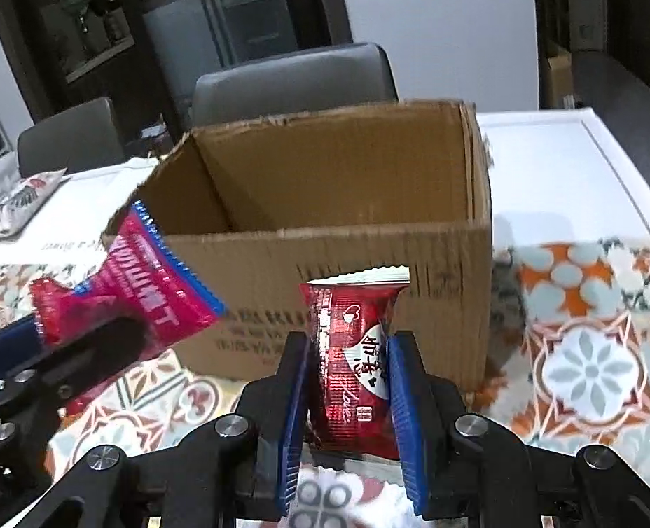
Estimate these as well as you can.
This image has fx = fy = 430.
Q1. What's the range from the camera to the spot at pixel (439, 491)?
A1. 67 mm

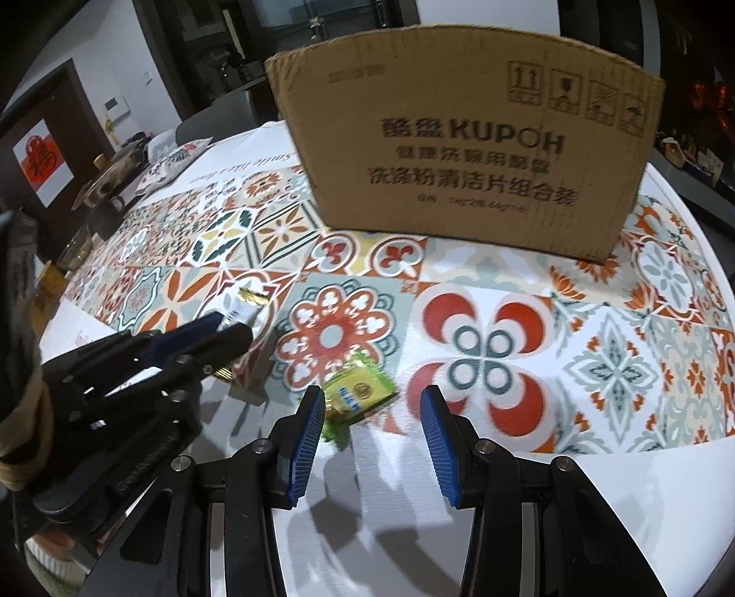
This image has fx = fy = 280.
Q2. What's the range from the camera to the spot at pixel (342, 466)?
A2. 129 mm

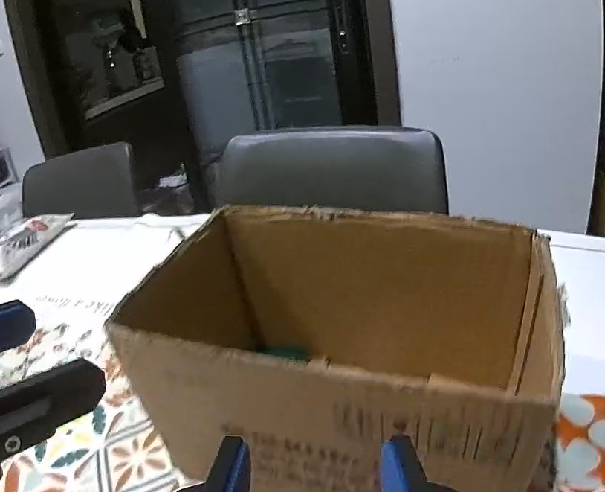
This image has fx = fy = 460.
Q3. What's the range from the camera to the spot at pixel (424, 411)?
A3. 167 mm

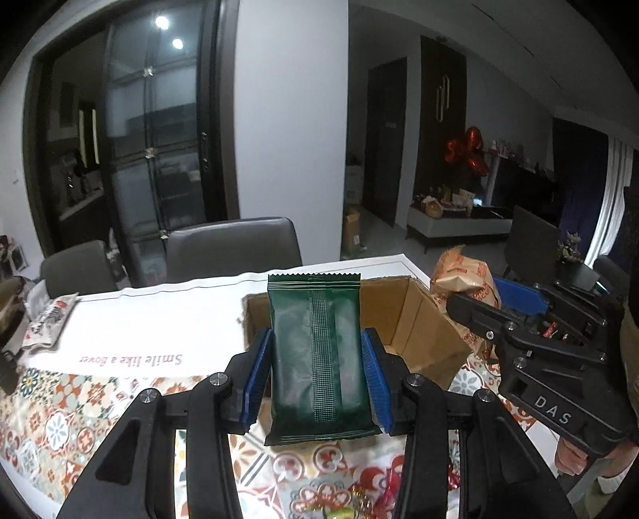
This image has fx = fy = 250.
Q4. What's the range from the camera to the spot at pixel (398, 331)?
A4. 372 mm

